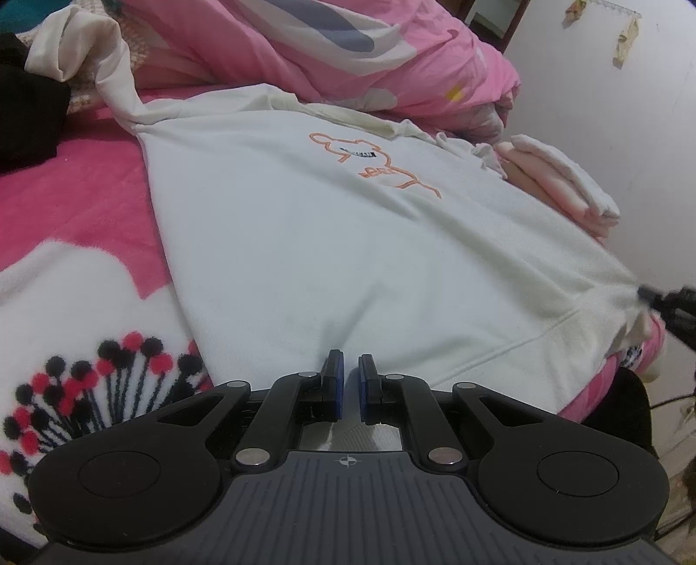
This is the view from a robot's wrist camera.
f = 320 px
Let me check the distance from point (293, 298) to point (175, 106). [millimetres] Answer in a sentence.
I'd say 274 millimetres.
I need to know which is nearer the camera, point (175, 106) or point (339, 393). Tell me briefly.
Going with point (339, 393).
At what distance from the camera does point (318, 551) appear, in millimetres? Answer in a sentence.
I'd estimate 38 millimetres.
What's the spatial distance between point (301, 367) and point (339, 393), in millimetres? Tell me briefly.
39 millimetres
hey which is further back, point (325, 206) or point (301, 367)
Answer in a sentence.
The farther one is point (325, 206).
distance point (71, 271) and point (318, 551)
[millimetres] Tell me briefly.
About 174 millimetres, straight-line.
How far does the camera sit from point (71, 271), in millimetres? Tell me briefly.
Estimated at 126 millimetres.
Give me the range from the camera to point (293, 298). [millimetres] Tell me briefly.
Depth: 172 millimetres.
